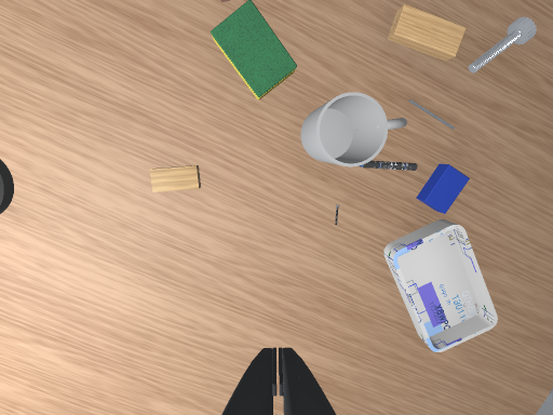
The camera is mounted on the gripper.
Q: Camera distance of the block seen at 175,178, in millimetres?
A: Estimated at 408 millimetres.
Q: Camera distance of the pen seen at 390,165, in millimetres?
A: Estimated at 428 millimetres.
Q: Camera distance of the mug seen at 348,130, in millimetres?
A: Estimated at 423 millimetres.
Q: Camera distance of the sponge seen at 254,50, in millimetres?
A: Estimated at 376 millimetres.
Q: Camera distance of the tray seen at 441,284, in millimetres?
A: Estimated at 469 millimetres.
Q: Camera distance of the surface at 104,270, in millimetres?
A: Estimated at 440 millimetres.
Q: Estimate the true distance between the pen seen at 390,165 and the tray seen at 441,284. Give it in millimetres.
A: It's about 187 millimetres.
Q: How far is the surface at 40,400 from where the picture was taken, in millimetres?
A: It's roughly 466 millimetres from the lens.
